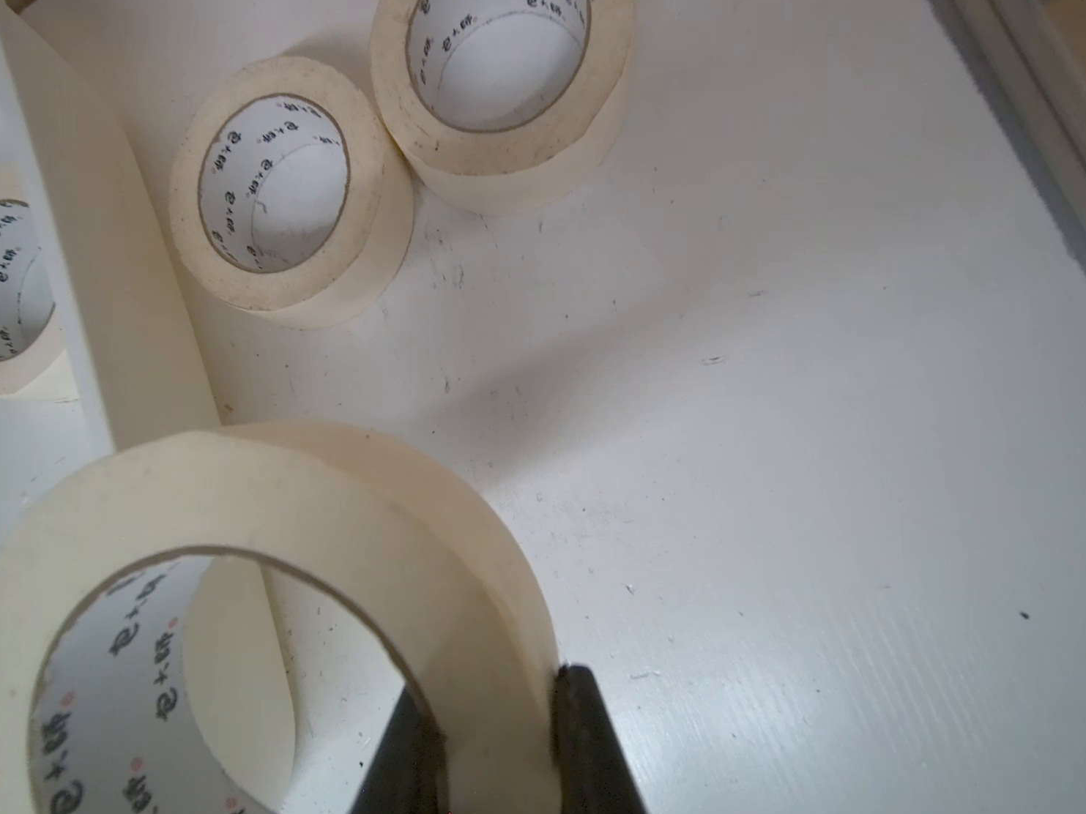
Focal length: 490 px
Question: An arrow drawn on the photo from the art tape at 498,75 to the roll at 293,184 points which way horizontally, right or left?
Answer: left

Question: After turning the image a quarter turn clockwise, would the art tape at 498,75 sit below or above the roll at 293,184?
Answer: below

